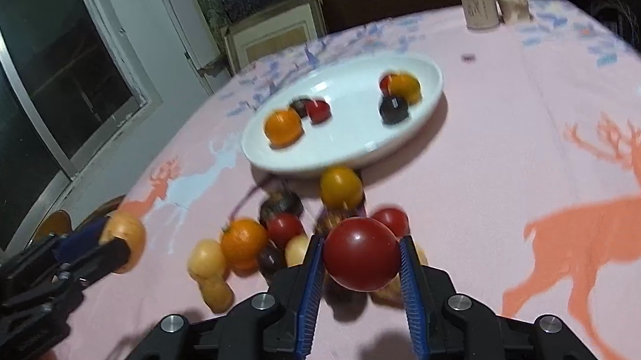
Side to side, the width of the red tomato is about 2.9 cm.
